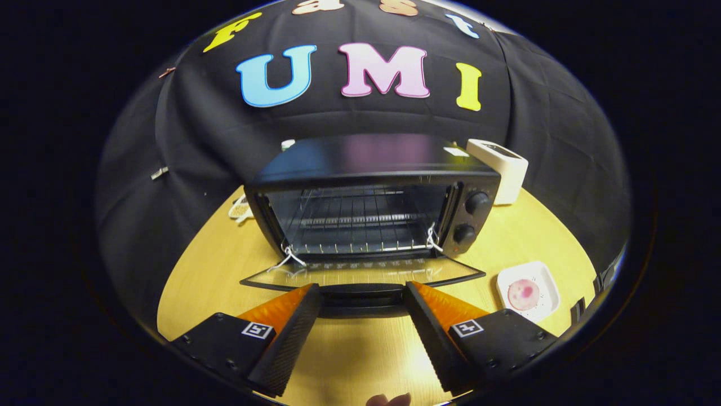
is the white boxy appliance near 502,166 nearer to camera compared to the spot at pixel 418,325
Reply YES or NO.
NO.
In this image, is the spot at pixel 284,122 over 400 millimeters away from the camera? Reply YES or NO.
YES.
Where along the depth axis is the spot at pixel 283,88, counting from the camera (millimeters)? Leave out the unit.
475
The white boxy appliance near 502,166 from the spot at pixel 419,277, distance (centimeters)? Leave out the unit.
38.7
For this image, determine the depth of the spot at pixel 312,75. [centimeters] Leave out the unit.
46.6
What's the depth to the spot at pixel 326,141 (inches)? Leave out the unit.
13.0
